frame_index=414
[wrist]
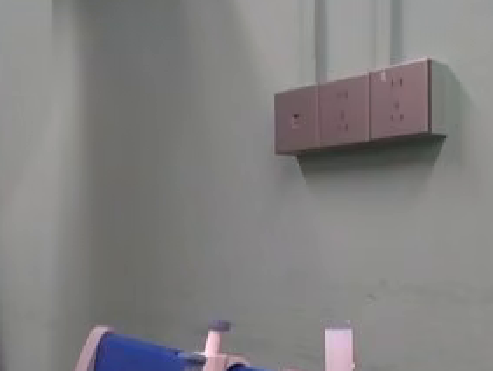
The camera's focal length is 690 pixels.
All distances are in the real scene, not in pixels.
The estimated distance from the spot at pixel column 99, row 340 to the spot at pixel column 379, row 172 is 0.412 m.
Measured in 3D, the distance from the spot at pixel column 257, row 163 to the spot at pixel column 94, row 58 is 0.555 m.
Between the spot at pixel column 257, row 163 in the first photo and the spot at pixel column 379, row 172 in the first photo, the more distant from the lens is the spot at pixel column 257, row 163 in the first photo.
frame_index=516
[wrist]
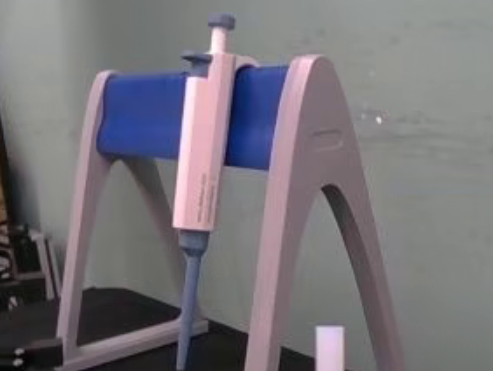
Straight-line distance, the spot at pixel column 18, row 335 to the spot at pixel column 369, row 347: 0.458 m.
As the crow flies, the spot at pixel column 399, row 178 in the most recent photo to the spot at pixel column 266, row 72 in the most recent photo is 0.433 m.
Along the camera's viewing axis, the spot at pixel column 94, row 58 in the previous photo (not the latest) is 1.447 m out.
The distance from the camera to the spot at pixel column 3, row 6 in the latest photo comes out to 1.732 m.
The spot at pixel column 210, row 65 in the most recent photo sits 0.469 m from the camera.
